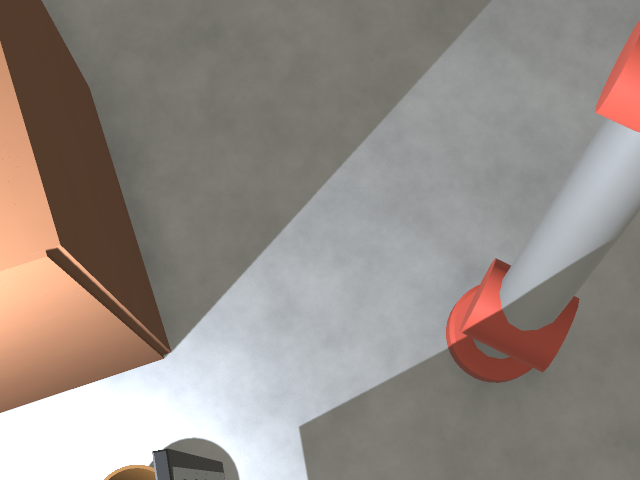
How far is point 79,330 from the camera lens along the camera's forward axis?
79.8 centimetres

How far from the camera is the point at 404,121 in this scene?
3.657 ft

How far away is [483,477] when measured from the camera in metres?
1.042

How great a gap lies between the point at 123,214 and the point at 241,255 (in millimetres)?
124

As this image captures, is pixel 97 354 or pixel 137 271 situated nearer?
pixel 97 354

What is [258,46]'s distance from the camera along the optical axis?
113.0cm

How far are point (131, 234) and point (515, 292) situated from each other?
37.0 centimetres

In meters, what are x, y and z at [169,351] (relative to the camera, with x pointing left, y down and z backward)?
(0.141, 0.105, -1.054)

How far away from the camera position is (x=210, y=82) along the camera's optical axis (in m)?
1.121

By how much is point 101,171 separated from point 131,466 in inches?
9.85

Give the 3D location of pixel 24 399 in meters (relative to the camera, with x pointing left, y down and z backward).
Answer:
(0.268, 0.145, -1.019)

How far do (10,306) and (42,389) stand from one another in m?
0.356

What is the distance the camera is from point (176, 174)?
1.100 meters

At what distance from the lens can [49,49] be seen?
2.793 feet

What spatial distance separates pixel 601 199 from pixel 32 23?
41.3cm

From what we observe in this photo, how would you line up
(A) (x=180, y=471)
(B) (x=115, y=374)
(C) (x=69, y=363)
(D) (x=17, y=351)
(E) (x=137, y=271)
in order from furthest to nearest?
(B) (x=115, y=374)
(E) (x=137, y=271)
(C) (x=69, y=363)
(D) (x=17, y=351)
(A) (x=180, y=471)

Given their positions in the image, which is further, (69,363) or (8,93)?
(69,363)

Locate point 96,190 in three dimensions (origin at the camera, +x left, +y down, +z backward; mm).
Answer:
(171, -38, -858)

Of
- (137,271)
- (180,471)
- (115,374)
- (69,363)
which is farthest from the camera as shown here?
(115,374)

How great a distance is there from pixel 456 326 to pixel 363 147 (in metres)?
0.203

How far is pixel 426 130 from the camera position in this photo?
1113 millimetres

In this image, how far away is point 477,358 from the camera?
3.381 feet
